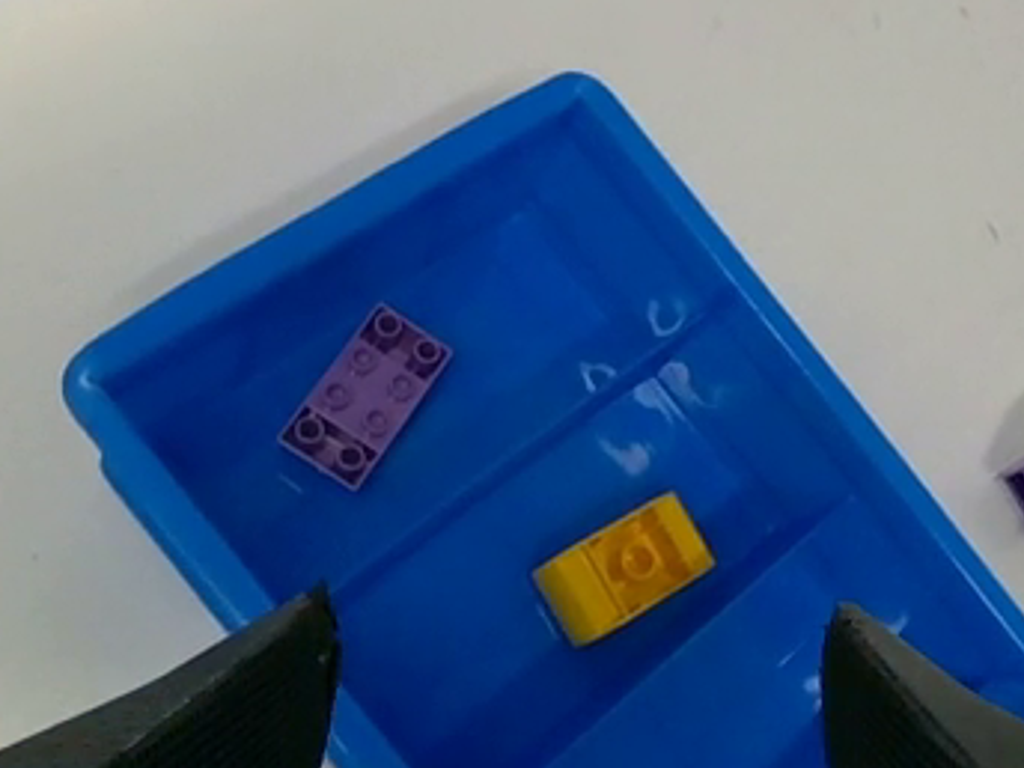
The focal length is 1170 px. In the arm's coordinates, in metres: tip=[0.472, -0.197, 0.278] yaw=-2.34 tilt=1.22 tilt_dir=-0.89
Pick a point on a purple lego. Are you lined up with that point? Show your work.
Purple lego: pixel (367, 397)
Where the gripper would land, going straight down: (386, 745)
Offset right in the image ≈ -0.008 m
Offset up in the image ≈ 0.122 m
Image right, in the arm's axes = (cos(yaw), sin(yaw)) = (cos(-2.34), sin(-2.34)) = (-0.696, -0.718)
Image up, in the arm's axes = (-sin(yaw), cos(yaw)) = (0.718, -0.696)
Move = offset right × image right + offset up × image up = -0.008 × (-0.696, -0.718) + 0.122 × (0.718, -0.696) = (0.093, -0.079) m
New position = tip + move = (0.472, -0.197) + (0.093, -0.079) = (0.565, -0.276) m
Length of the move = √(0.093² + (-0.079)²) = 0.122 m
Lined up (within 0.02 m)? 0.122 ≥ 0.02, so no
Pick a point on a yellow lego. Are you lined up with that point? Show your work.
Yellow lego: pixel (632, 564)
Where the gripper would land, going straight down: (386, 745)
Offset right in the image ≈ 0.090 m
Offset up in the image ≈ 0.074 m
Image right, in the arm's axes = (cos(yaw), sin(yaw)) = (cos(-2.34), sin(-2.34)) = (-0.696, -0.718)
Image up, in the arm's axes = (-sin(yaw), cos(yaw)) = (0.718, -0.696)
Move = offset right × image right + offset up × image up = 0.090 × (-0.696, -0.718) + 0.074 × (0.718, -0.696) = (-0.010, -0.116) m
New position = tip + move = (0.472, -0.197) + (-0.010, -0.116) = (0.462, -0.313) m
Length of the move = √((-0.010)² + (-0.116)²) = 0.116 m
Lined up (within 0.02 m)? 0.116 ≥ 0.02, so no
